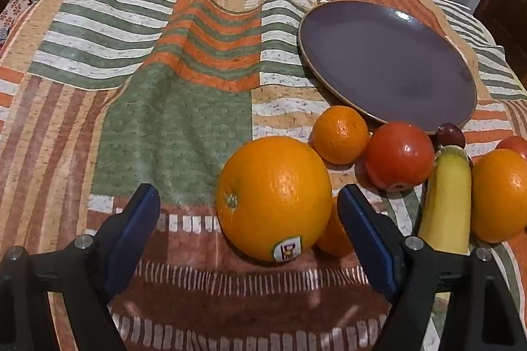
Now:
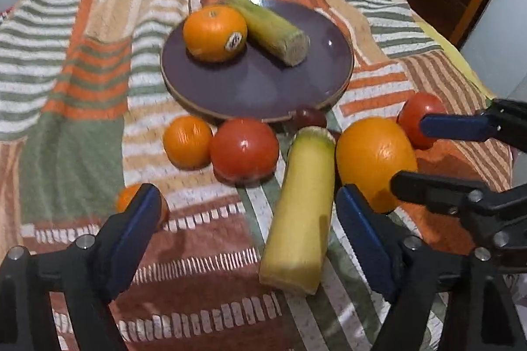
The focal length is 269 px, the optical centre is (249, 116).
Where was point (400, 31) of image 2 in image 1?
[498, 74]
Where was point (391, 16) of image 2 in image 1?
[491, 57]
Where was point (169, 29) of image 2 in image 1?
[301, 12]
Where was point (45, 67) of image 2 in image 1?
[145, 17]
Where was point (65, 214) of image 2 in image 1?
[168, 193]
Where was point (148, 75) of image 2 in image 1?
[284, 54]
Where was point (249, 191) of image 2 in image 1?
[391, 201]
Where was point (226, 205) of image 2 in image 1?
hidden
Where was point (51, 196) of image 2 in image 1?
[149, 166]
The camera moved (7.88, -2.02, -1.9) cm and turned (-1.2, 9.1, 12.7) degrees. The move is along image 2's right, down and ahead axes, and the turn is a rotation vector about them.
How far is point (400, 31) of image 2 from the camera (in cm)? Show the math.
In image 1: (498, 74)
Lens distortion: too large to triangulate
Estimated depth ≈ 33.4 cm
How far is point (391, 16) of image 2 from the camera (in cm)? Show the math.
In image 1: (491, 57)
Lens distortion: too large to triangulate
Estimated depth ≈ 34.0 cm
